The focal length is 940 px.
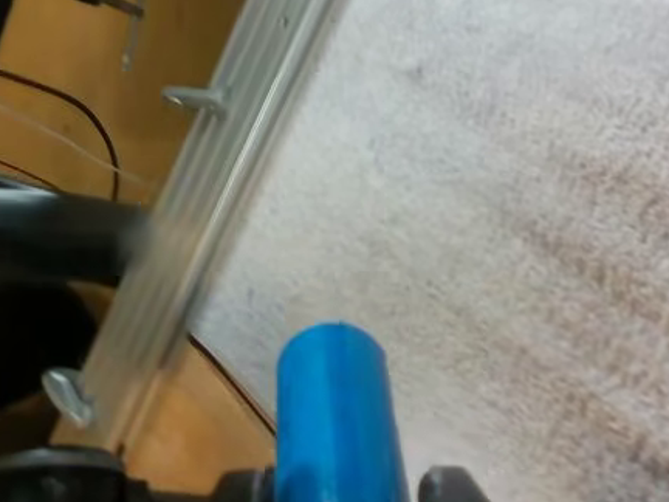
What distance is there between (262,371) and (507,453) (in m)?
0.181

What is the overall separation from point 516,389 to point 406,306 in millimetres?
80

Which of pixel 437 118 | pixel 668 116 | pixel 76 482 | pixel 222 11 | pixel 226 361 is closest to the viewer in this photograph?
pixel 668 116

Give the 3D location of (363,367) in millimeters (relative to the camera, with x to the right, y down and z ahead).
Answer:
(4, 16, 131)

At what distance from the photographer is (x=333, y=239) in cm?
50.5

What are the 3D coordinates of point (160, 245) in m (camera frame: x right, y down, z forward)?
(-0.115, -0.004, 0.620)

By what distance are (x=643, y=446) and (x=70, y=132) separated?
2.312 m

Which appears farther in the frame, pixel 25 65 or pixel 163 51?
pixel 25 65

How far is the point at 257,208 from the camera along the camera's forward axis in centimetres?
57.1

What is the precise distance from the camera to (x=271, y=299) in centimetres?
53.6

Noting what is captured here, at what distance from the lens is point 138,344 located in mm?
612

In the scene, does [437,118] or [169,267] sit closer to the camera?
[437,118]

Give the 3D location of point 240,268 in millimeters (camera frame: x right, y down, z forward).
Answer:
(-57, 11, 569)

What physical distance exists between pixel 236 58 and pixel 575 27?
0.251 meters

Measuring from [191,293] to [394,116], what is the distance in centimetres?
18.8

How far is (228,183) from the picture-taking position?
0.581 meters

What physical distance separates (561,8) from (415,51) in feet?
0.297

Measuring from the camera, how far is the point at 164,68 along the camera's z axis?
2.225 metres

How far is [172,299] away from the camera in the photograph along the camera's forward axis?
0.598 meters

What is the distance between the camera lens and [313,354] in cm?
13.3

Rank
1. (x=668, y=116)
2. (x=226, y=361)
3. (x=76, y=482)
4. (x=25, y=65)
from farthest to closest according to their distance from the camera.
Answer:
(x=25, y=65) → (x=226, y=361) → (x=76, y=482) → (x=668, y=116)

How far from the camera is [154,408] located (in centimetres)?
61.0

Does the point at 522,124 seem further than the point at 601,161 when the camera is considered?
Yes
